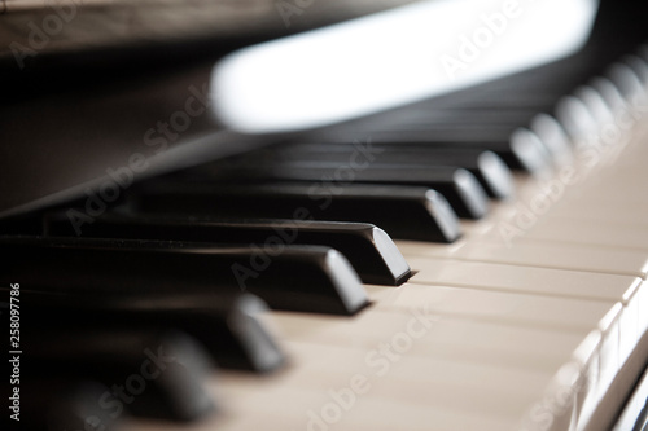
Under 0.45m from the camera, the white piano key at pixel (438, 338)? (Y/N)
Y

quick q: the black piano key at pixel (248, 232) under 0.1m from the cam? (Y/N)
N

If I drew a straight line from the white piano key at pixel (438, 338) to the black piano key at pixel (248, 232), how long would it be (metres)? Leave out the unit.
0.055

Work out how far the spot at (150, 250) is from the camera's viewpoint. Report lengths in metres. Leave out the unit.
0.225

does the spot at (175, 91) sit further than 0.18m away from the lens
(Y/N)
Y

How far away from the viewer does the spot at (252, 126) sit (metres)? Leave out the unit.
0.352

